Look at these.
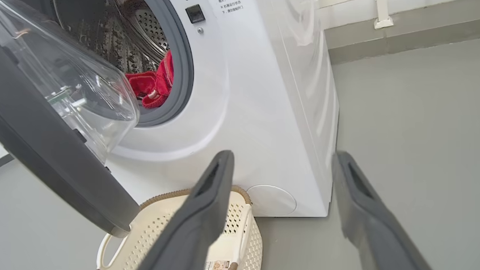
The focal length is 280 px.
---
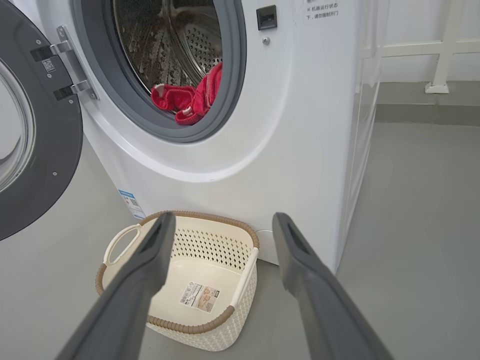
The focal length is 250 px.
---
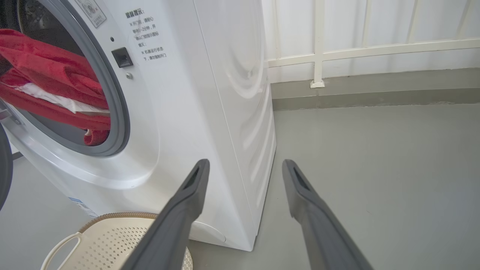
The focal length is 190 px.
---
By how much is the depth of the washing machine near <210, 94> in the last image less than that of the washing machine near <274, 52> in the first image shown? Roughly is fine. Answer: 5 inches
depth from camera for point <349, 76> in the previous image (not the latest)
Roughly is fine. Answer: 10 inches
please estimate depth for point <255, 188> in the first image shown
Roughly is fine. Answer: 22 inches
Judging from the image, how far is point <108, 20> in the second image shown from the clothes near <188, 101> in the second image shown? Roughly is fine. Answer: 8 inches
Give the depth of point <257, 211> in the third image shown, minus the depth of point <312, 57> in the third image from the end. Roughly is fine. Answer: -4 inches
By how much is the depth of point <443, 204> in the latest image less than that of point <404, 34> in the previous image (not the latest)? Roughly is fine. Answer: 18 inches
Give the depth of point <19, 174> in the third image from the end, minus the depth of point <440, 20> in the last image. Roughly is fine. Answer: 25 inches
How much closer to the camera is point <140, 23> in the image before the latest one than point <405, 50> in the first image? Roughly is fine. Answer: 16 inches
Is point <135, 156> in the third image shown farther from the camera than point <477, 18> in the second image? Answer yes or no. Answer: no
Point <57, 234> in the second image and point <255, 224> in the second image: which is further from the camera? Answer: point <57, 234> in the second image
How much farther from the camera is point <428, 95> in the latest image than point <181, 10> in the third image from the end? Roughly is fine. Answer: 14 inches
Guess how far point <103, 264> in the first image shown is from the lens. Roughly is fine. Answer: 21 inches
